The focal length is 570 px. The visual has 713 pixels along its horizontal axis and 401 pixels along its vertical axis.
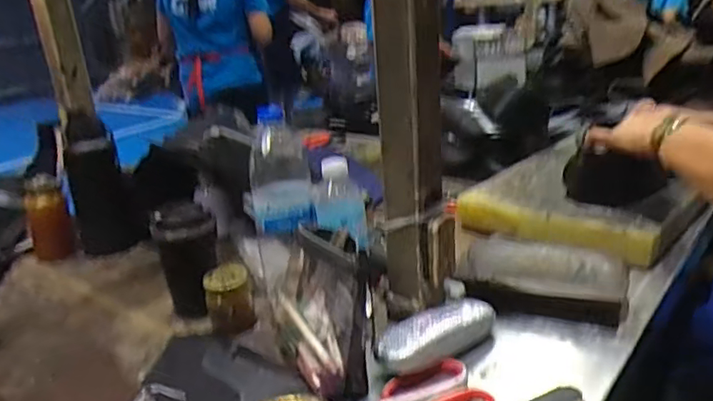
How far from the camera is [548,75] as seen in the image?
1.72 meters

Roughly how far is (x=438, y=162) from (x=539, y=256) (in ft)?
0.69

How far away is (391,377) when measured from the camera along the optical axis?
0.60m

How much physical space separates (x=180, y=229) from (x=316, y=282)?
21.0 centimetres

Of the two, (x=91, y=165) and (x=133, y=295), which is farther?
(x=91, y=165)

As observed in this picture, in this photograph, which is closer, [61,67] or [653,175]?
[653,175]

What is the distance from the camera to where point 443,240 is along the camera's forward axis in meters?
0.63

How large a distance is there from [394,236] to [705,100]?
46.07 inches

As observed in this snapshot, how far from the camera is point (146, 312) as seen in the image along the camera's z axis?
2.665ft

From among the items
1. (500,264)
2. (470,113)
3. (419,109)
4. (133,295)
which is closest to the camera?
(419,109)

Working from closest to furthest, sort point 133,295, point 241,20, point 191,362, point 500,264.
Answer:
point 191,362 → point 500,264 → point 133,295 → point 241,20

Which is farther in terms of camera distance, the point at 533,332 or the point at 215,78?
the point at 215,78

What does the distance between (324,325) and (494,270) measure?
23.3 cm

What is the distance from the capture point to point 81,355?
73.2 cm

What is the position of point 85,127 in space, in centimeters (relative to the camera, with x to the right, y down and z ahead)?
(-46.4, -12.5, 97.6)

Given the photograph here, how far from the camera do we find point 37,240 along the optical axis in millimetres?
963

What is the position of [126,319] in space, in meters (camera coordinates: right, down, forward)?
(-0.319, 0.165, 0.789)

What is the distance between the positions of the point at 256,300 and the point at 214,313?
73 millimetres

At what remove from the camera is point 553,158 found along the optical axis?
1.09 metres

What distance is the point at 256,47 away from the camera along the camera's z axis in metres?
2.25

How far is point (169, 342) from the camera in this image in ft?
2.34

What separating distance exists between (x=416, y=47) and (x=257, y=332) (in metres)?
0.41

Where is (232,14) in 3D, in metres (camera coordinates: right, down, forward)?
(-0.463, -0.695, 2.130)
